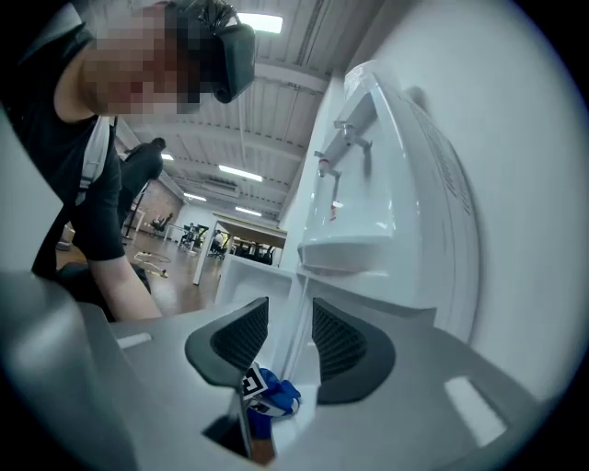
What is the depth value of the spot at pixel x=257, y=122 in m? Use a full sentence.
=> From where the picture was taken, the spot at pixel x=257, y=122 is about 2.31 m away.
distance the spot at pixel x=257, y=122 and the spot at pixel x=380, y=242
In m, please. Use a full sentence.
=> The spot at pixel x=257, y=122 and the spot at pixel x=380, y=242 sit about 3.19 m from each other.
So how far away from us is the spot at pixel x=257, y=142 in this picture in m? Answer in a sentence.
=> The camera's distance to the spot at pixel x=257, y=142 comes out to 2.59 m.
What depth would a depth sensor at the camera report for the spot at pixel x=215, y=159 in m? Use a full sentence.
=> Seen from the camera, the spot at pixel x=215, y=159 lies at a depth of 3.43 m.
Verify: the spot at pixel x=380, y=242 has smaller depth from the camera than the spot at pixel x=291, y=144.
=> yes
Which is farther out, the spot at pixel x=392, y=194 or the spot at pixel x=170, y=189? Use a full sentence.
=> For the spot at pixel x=392, y=194 versus the spot at pixel x=170, y=189, the deeper object is the spot at pixel x=170, y=189.
